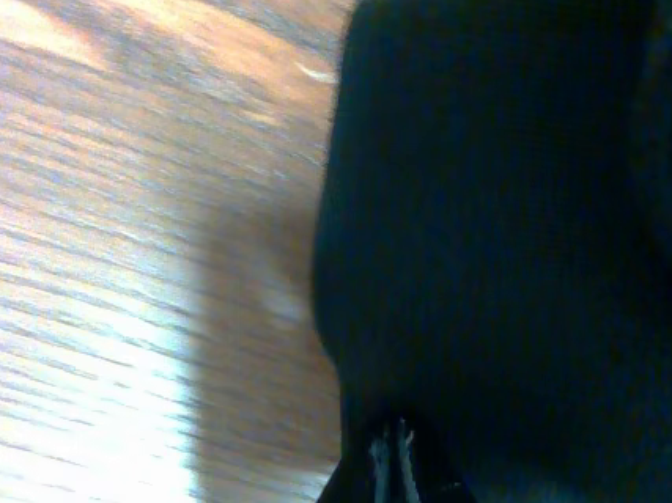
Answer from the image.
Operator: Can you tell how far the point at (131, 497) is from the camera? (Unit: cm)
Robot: about 10.2 cm
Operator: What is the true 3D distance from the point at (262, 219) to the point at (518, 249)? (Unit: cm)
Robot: about 4.8 cm
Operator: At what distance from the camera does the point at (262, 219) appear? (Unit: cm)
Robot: about 9.6 cm
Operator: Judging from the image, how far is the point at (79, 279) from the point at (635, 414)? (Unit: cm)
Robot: about 10.8 cm
